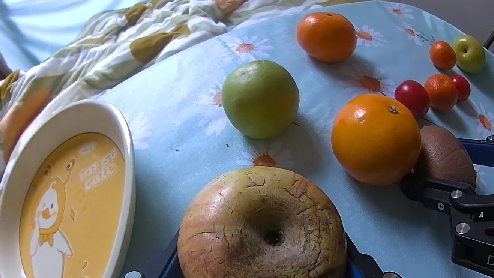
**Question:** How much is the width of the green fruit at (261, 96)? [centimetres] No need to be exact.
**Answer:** 5 cm

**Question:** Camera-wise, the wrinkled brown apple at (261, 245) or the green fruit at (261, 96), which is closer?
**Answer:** the wrinkled brown apple

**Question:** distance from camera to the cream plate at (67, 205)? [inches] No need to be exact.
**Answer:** 6 in

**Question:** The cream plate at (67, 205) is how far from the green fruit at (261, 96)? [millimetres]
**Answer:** 179 mm

